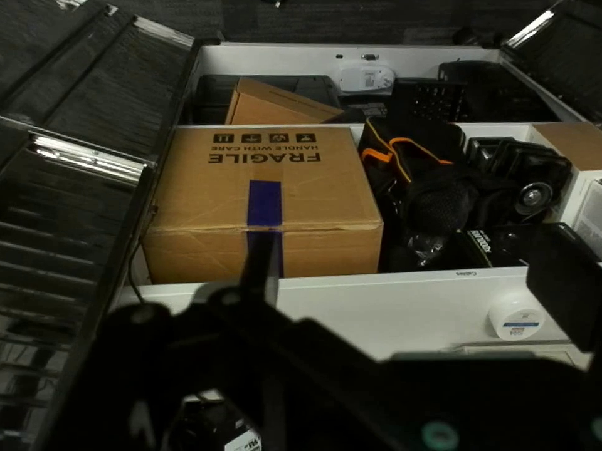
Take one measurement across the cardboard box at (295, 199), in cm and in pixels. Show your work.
Physical span ≈ 29.4 cm
Edge pixels: (158, 206), (372, 196)
Span in pixels = sqrt((372 - 158)^2 + (206 - 196)^2) = 214 px
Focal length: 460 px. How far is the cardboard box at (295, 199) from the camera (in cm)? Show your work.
Distance = focal length * physical span / span in pixels = 460 * 29.4 / 214 = 63.2 cm
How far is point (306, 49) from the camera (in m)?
1.157
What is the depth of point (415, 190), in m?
0.685
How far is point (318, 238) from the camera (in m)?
0.615
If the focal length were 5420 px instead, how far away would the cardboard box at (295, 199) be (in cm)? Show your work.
Distance = focal length * physical span / span in pixels = 5420 * 29.4 / 214 = 744.6 cm
